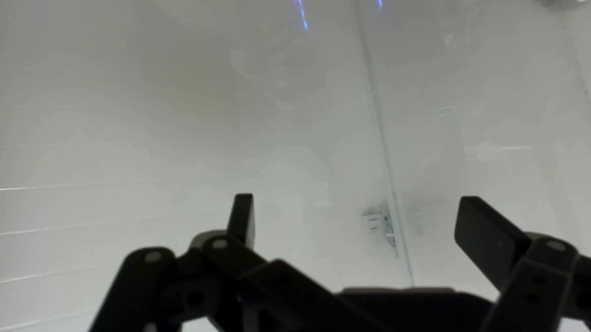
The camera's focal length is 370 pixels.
- dist the spot seen at x=60, y=206 to the spot at pixel x=47, y=287, in inches?
- The distance is about 7.8 inches.
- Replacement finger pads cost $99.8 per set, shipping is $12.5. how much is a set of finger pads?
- A set of finger pads costs $99.8.
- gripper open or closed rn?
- Open, fingers apart
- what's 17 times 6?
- 17 times 6 is 102.
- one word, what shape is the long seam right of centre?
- Straight
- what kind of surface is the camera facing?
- Shiny white surface
- Let me know the depth of the spot seen at x=60, y=206. Use inches.
- Estimated at 36.3 inches.
